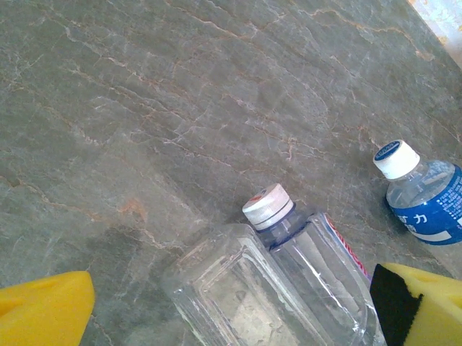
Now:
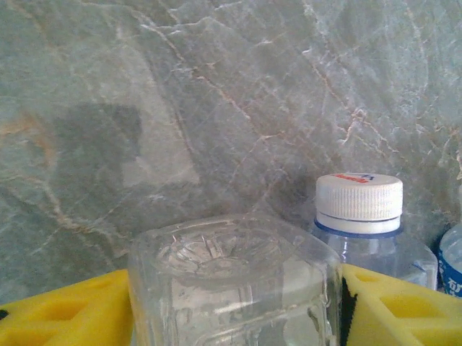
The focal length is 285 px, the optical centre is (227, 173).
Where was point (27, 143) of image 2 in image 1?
[132, 213]
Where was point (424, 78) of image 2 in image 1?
[324, 106]
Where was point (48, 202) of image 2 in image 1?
[148, 238]
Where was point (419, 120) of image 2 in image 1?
[332, 130]
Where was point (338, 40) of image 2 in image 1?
[262, 109]
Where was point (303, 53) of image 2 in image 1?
[246, 123]
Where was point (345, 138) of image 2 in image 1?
[289, 156]
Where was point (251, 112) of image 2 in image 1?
[230, 162]
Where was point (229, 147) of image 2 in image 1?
[225, 183]
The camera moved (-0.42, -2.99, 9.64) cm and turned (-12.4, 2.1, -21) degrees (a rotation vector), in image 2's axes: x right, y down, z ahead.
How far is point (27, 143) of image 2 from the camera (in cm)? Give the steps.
Same point in image 1: (132, 213)
Lens distortion: small
Without the rotation = (132, 213) rotated by (12.4, -2.1, 21) degrees = (123, 113)
Parallax in x = 123 - 27 = 96 px
Pixels from centre = 123 - 227 = -104 px
Depth = (focal length × move right - pixels from centre × move ahead) / parallax = (285 × (-0.42) - (-104) × 9.64) / 96 = (-119.7 - (-1002.56)) / 96 = 882.86 / 96 = 9.2 cm
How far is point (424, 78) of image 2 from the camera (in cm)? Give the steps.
Same point in image 1: (324, 106)
Lens distortion: small
Without the rotation = (324, 106) rotated by (12.4, -2.1, 21) degrees = (348, 80)
Parallax in x = 348 - 424 = -76 px
Pixels from centre = 348 - 227 = 121 px
Depth = (focal length × move right - pixels from centre × move ahead) / parallax = (285 × (-0.42) - 121 × 9.64) / (-76) = (-119.7 - 1166.44) / (-76) = -1286.14 / (-76) = 16.9 cm
